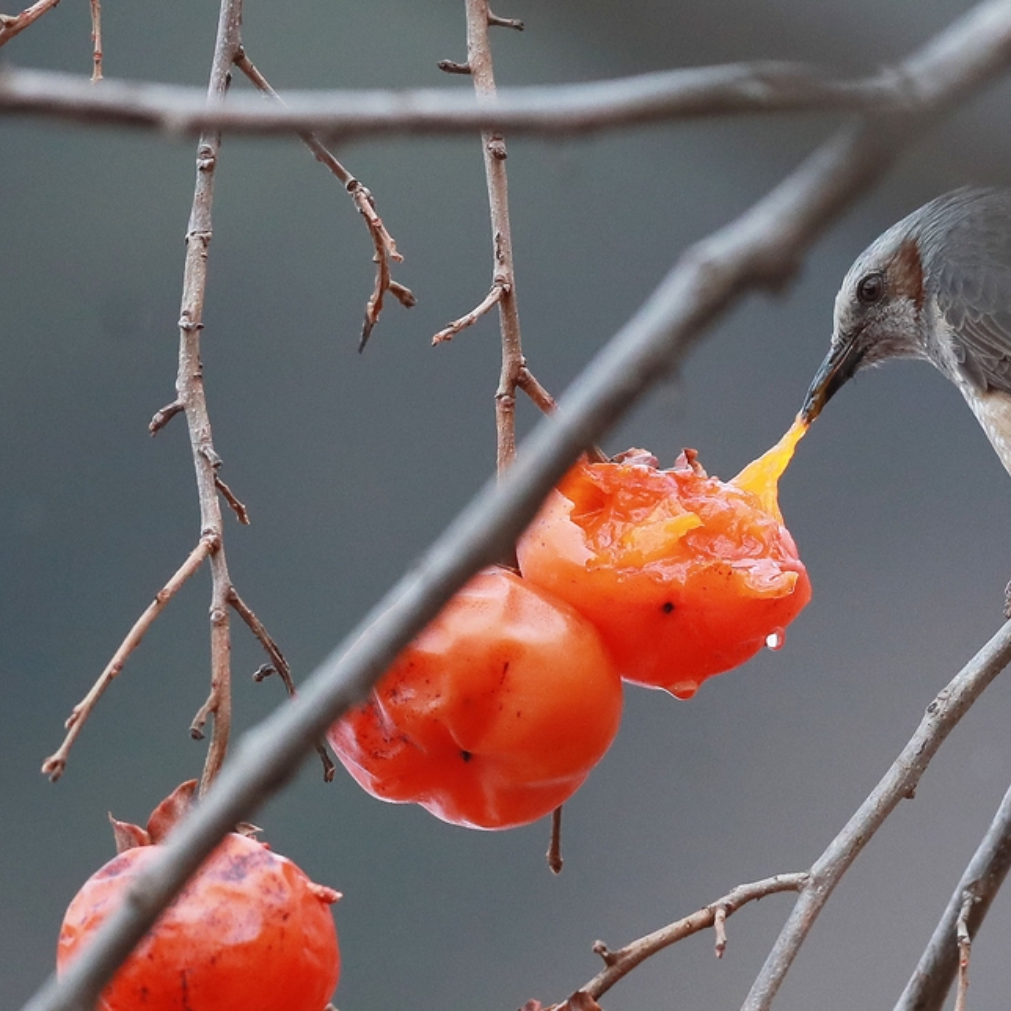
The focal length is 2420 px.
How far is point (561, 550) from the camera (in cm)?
49.2
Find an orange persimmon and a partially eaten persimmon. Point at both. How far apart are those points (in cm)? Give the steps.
Orange persimmon: at (489, 710), depth ≈ 47.2 cm
Partially eaten persimmon: at (671, 562), depth ≈ 49.3 cm
Gap across the image ≈ 4.5 cm
Depth gap = 49.3 - 47.2 = 2.1 cm
Distance = √(gap across the image² + depth gap²) = √(4.5² + 2.1²) = 5.0 cm
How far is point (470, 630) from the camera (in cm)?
47.4
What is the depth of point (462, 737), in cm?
47.5
